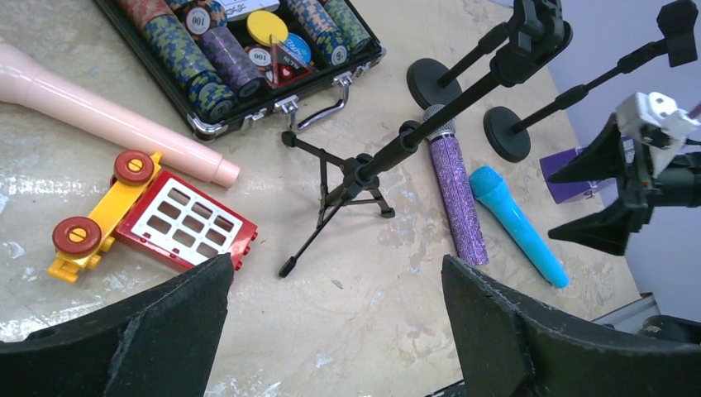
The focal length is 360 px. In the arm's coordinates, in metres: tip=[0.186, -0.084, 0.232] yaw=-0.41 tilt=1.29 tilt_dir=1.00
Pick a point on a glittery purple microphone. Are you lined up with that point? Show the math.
Glittery purple microphone: pixel (446, 153)
Where the gripper would land, going straight down: (230, 311)
Offset right in the picture ≈ 0.260 m
Offset up in the picture ≈ 0.223 m
Picture right, in the arm's axes = (cos(yaw), sin(yaw)) = (cos(-0.41), sin(-0.41)) = (0.917, -0.399)
Picture up, in the arm's axes = (-sin(yaw), cos(yaw)) = (0.399, 0.917)
Move = offset right × picture right + offset up × picture up = 0.260 × (0.917, -0.399) + 0.223 × (0.399, 0.917) = (0.327, 0.101) m
Goal = tip + move = (0.186, -0.084) + (0.327, 0.101) = (0.513, 0.017) m
Distance to move = √(0.327² + 0.101²) = 0.342 m
Lined up (within 0.02 m)? 0.342 ≥ 0.02, so no
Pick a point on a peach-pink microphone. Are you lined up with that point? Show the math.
Peach-pink microphone: pixel (32, 88)
Where the gripper would land, going straight down: (230, 311)
Offset right in the picture ≈ -0.180 m
Offset up in the picture ≈ 0.156 m
Picture right, in the arm's axes = (cos(yaw), sin(yaw)) = (cos(-0.41), sin(-0.41)) = (0.917, -0.399)
Picture up, in the arm's axes = (-sin(yaw), cos(yaw)) = (0.399, 0.917)
Move = offset right × picture right + offset up × picture up = -0.180 × (0.917, -0.399) + 0.156 × (0.399, 0.917) = (-0.103, 0.215) m
Goal = tip + move = (0.186, -0.084) + (-0.103, 0.215) = (0.083, 0.131) m
Distance to move = √((-0.103)² + 0.215²) = 0.238 m
Lined up (within 0.02 m)? 0.238 ≥ 0.02, so no
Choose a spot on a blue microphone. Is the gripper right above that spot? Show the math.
Blue microphone: pixel (490, 190)
Where the gripper would land, going straight down: (230, 311)
Offset right in the picture ≈ 0.337 m
Offset up in the picture ≈ 0.183 m
Picture right, in the arm's axes = (cos(yaw), sin(yaw)) = (cos(-0.41), sin(-0.41)) = (0.917, -0.399)
Picture up, in the arm's axes = (-sin(yaw), cos(yaw)) = (0.399, 0.917)
Move = offset right × picture right + offset up × picture up = 0.337 × (0.917, -0.399) + 0.183 × (0.399, 0.917) = (0.382, 0.033) m
Goal = tip + move = (0.186, -0.084) + (0.382, 0.033) = (0.568, -0.051) m
Distance to move = √(0.382² + 0.033²) = 0.383 m
Lined up (within 0.02 m)? 0.383 ≥ 0.02, so no
